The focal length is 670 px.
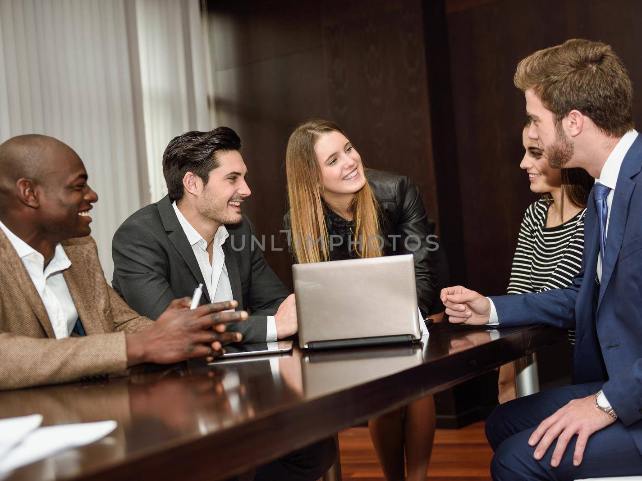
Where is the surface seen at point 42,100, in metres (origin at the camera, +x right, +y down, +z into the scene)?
(-1.71, -0.86, 4.16)

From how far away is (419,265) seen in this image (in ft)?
8.60

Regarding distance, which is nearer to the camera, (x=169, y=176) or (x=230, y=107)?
(x=169, y=176)

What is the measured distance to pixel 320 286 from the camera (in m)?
1.64

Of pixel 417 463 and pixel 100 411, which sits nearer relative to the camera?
pixel 100 411

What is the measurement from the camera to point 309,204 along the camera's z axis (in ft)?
9.33

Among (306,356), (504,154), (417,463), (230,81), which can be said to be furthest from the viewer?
(230,81)

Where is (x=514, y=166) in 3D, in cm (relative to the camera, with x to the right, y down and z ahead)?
(117, -45, 405)

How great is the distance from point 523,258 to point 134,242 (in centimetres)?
154

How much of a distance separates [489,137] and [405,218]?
5.02 ft

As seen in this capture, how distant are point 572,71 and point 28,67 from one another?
3.47 m

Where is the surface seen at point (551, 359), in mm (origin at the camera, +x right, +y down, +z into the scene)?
(1382, 713, 4022)

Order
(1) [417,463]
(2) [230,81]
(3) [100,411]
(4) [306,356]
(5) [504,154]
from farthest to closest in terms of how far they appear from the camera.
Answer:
(2) [230,81] → (5) [504,154] → (1) [417,463] → (4) [306,356] → (3) [100,411]

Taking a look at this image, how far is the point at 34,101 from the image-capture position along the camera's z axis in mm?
4130

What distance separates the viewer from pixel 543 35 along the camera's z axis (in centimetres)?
388

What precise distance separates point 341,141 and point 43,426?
6.71 feet

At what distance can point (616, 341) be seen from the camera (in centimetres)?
159

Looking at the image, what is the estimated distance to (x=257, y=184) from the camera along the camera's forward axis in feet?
16.2

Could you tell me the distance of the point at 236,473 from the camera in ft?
3.09

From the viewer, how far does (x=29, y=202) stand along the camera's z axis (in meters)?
1.61

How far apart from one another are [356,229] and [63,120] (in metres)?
2.41

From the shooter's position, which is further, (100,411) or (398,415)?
(398,415)

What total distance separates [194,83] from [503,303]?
3743mm
